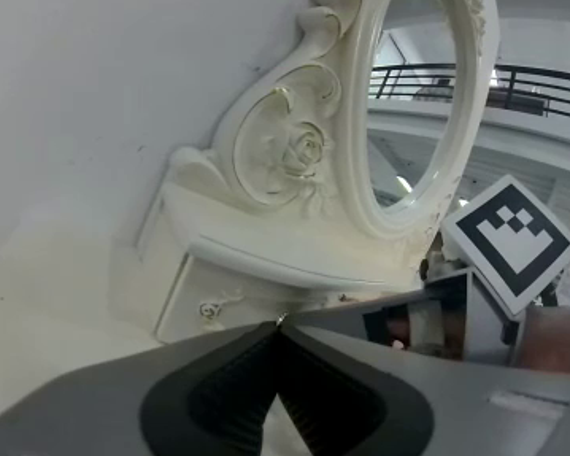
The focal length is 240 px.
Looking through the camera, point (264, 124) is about 24.5 cm away.
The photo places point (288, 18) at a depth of 23.8 cm.
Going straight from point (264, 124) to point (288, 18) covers 15.3 cm.
